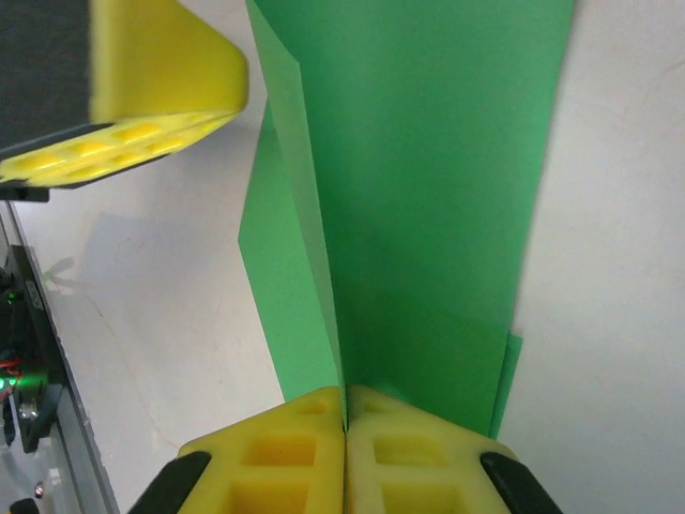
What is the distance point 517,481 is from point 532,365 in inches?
1.09

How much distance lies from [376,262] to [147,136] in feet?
0.214

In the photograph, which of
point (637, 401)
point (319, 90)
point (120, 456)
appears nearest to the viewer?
point (637, 401)

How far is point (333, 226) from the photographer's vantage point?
4.67 inches

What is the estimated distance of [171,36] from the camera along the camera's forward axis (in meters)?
0.094

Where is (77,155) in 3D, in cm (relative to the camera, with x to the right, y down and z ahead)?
(-6.4, -2.4, 10.1)

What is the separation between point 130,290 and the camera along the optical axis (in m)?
0.214

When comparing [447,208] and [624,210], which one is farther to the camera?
[447,208]

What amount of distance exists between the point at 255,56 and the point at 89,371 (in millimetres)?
202

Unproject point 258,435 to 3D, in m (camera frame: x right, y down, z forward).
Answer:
(-0.014, 0.030, 0.070)

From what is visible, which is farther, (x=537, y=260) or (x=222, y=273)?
(x=222, y=273)

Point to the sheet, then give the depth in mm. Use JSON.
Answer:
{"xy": [428, 214], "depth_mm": 99}

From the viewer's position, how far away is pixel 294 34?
0.134 m

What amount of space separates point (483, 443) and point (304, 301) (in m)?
0.068

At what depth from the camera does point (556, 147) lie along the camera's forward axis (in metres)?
0.080

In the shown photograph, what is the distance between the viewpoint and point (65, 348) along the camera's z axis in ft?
0.913

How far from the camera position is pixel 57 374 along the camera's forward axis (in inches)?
10.84

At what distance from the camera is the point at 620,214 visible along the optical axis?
72mm
